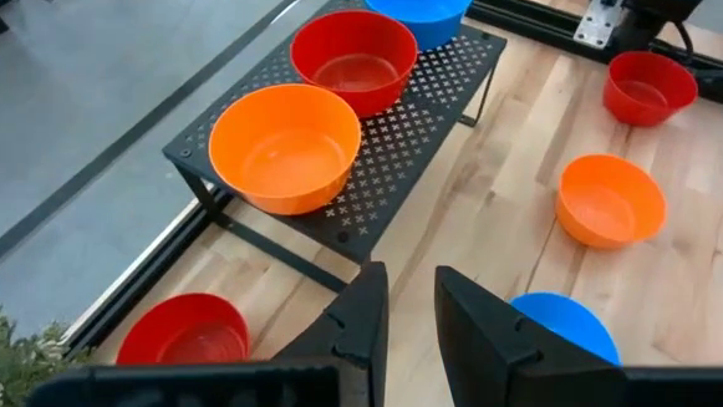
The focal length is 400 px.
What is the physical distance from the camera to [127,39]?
207.0 cm

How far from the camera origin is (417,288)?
44.3cm

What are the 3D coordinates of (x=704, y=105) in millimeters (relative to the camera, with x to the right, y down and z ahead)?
(514, -147, 580)

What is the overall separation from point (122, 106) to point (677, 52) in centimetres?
196.7

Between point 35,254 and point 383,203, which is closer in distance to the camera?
point 383,203

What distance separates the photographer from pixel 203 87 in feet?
6.122

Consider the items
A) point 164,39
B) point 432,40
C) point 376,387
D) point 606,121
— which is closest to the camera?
point 376,387

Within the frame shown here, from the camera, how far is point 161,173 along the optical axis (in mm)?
1600

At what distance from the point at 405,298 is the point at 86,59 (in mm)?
2217

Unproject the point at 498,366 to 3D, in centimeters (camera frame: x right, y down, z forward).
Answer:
(2.2, 2.6, 6.2)

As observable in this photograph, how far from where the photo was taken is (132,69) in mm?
1947

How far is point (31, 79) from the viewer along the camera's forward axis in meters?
1.917

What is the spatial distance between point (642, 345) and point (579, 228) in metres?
0.135

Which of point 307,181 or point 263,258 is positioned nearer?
point 307,181

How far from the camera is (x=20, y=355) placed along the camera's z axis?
26.8 cm

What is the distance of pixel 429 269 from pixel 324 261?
0.121 m

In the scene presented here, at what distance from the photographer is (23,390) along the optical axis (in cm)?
25.3

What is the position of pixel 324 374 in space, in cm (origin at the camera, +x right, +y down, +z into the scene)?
(-0.3, 1.5, 3.6)

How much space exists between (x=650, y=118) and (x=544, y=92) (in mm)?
146

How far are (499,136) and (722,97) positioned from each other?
35.1cm

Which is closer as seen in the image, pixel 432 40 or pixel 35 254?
pixel 432 40

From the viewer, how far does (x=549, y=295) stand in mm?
390

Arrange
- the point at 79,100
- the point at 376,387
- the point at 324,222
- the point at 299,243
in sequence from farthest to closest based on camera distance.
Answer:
1. the point at 79,100
2. the point at 299,243
3. the point at 324,222
4. the point at 376,387
